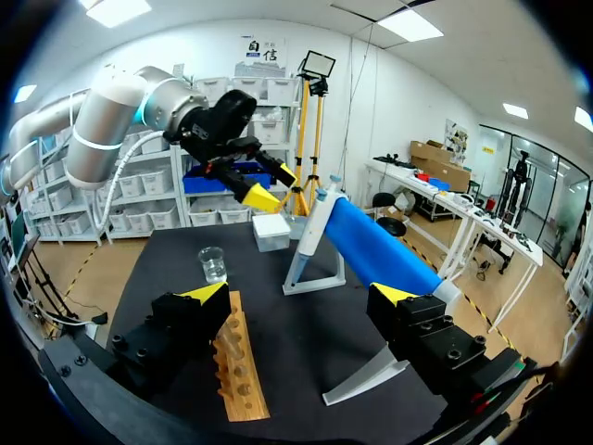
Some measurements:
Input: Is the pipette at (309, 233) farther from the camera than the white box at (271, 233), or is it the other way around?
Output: white box
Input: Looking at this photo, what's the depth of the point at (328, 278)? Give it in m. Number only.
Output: 0.494
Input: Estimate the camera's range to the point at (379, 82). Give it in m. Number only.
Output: 2.213
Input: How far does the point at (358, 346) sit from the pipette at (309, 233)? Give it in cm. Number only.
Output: 25.7
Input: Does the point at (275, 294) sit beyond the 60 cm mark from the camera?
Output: Nope
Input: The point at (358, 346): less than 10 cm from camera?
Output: Nope
